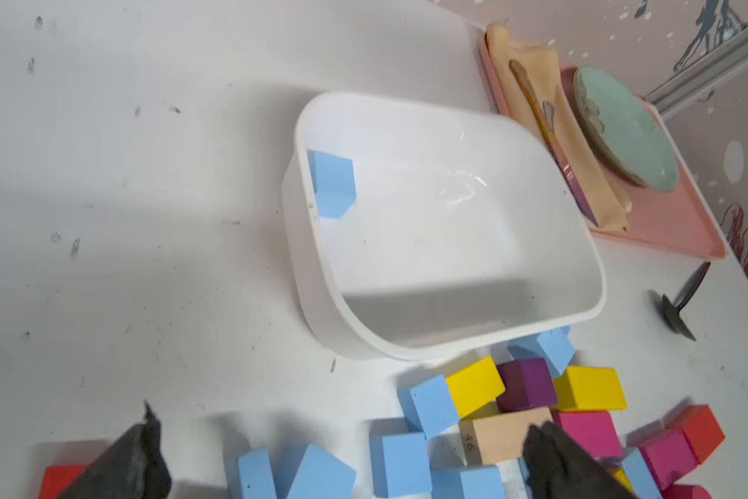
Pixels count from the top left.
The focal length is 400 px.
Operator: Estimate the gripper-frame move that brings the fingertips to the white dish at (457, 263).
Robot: In the end effector's frame, the offset from the fingertips to the white dish at (457, 263) is 97 millimetres to the right, 99 millimetres down and 218 millimetres forward.
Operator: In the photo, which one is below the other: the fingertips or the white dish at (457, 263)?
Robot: In the photo, the fingertips are below the white dish at (457, 263).
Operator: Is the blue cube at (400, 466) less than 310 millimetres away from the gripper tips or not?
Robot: yep
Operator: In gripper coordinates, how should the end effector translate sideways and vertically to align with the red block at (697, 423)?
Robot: To line the gripper up with the red block at (697, 423) in its own frame, it should move 321 millimetres to the right and 235 millimetres down.
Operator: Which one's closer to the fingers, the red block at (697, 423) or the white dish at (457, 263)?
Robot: When the red block at (697, 423) and the white dish at (457, 263) are compared by distance to the fingertips, the closer is the white dish.
